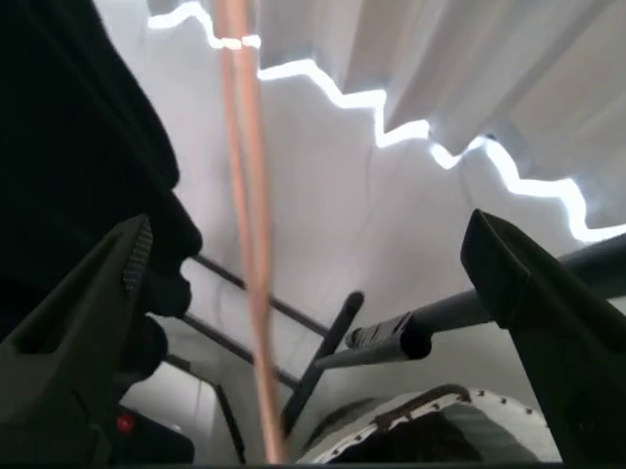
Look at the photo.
Question: I'm wondering how far point 270,271 is from point 317,353. In centimeters, please. Leave out the unit.
Answer: 25

Question: Compute the depth of point 419,176 in camera coordinates. In centimeters, please. Leave out the unit.
Answer: 124

Question: Checking: how far is point 333,250 from point 558,229, in centimeters? Leave out the unit.
Answer: 62

